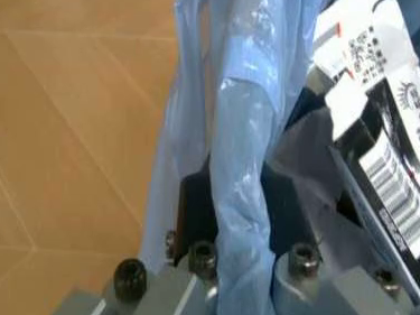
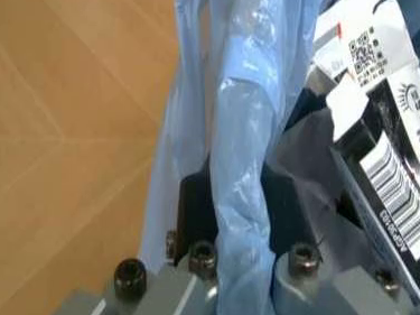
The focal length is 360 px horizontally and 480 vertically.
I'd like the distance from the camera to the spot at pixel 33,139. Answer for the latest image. 67.0 cm.
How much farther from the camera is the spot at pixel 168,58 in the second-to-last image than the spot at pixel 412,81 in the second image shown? 60.5 cm.
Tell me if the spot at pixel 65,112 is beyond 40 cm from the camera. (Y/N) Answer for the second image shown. Y.
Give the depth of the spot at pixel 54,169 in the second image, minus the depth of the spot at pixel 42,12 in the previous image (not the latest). -19.6 cm.
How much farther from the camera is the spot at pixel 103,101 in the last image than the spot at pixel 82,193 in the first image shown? 10.5 cm.
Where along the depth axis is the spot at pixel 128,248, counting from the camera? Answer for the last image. 56.8 cm.
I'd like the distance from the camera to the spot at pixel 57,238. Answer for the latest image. 57.8 cm.
